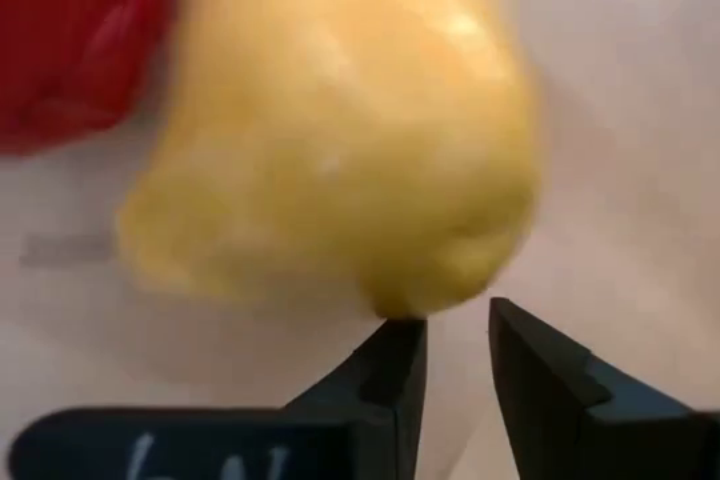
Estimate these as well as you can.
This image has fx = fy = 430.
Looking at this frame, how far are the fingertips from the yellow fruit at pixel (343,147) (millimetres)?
56
